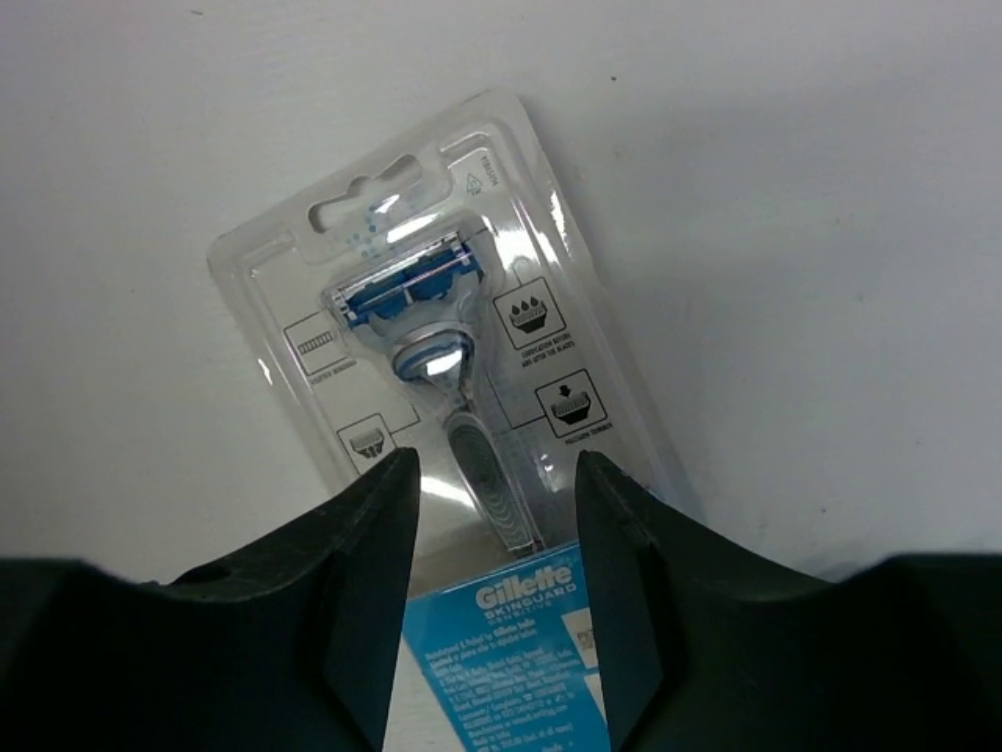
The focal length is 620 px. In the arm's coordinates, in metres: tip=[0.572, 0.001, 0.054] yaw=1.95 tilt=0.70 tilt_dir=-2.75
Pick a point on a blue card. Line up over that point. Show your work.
Blue card: at (511, 658)
Going straight down, the gripper lands at: (488, 425)
Offset right in the picture ≈ 0.007 m
Offset up in the picture ≈ -0.065 m
Picture right, in the arm's axes = (cos(yaw), sin(yaw)) = (cos(1.95), sin(1.95)) = (-0.370, 0.929)
Picture up, in the arm's axes = (-sin(yaw), cos(yaw)) = (-0.929, -0.370)
Move = offset right × picture right + offset up × picture up = 0.007 × (-0.370, 0.929) + (-0.065) × (-0.929, -0.370) = (0.058, 0.031) m
Target = tip + move = (0.572, 0.001) + (0.058, 0.031) = (0.630, 0.032) m
Distance to move = √(0.058² + 0.031²) = 0.066 m
Lined up to begin with (within 0.02 m)? 0.066 ≥ 0.02, so no
